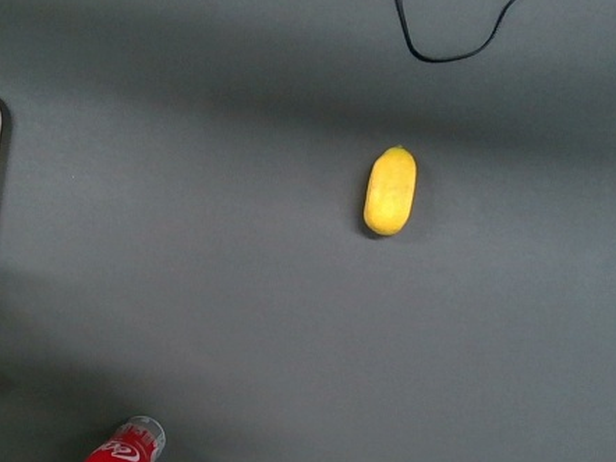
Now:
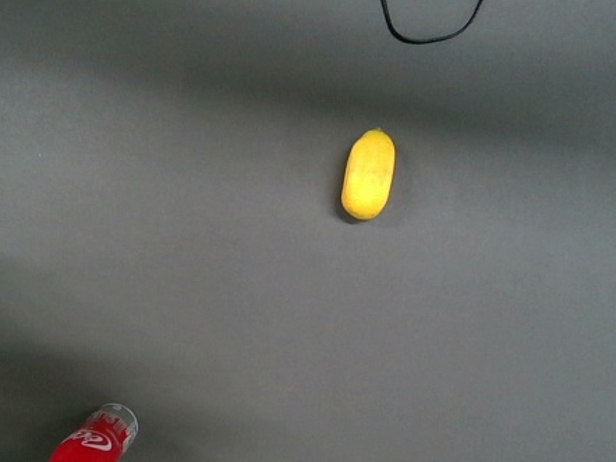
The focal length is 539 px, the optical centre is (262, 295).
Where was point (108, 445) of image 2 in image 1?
[136, 457]
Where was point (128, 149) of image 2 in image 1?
[157, 170]
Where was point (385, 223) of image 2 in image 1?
[407, 238]
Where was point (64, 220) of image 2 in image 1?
[96, 238]
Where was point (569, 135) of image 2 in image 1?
[592, 149]
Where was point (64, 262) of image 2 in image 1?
[96, 279]
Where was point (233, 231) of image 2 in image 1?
[258, 248]
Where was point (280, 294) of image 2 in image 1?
[304, 309]
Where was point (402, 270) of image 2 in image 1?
[424, 285]
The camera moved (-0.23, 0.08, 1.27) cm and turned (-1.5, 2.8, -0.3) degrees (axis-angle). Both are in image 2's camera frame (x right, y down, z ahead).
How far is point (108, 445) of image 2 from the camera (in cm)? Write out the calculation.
In image 1: (136, 457)
Lens distortion: small
Without the rotation = (136, 457) rotated by (1.5, -2.8, 0.3) degrees = (108, 443)
Disparity in y = 443 - 445 = -2 px, too small to triangulate
Estimated depth ≈ 50.0 cm
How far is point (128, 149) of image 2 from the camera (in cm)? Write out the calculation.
In image 1: (157, 170)
Lens distortion: small
Without the rotation = (157, 170) rotated by (1.5, -2.8, 0.3) degrees = (129, 153)
Disparity in y = 153 - 149 = 4 px, too small to triangulate
Estimated depth ≈ 56.2 cm
